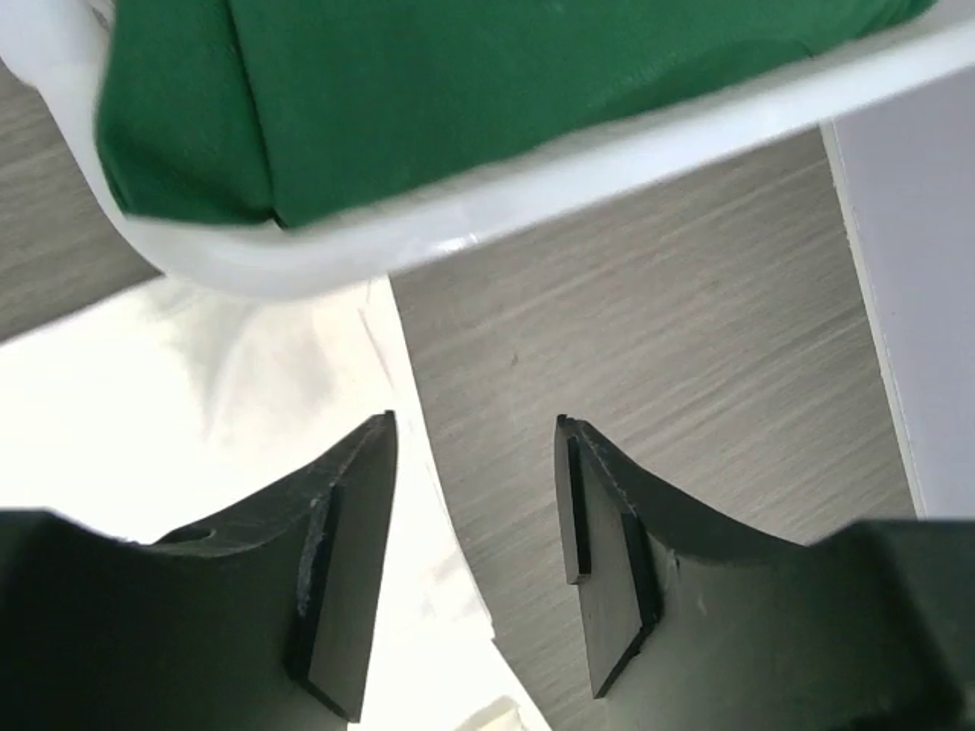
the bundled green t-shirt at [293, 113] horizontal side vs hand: Left
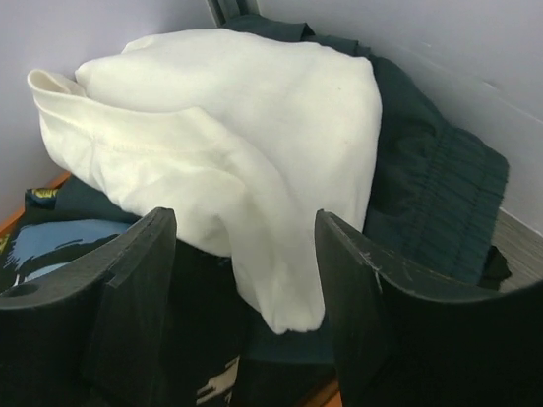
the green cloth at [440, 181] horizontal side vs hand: Right
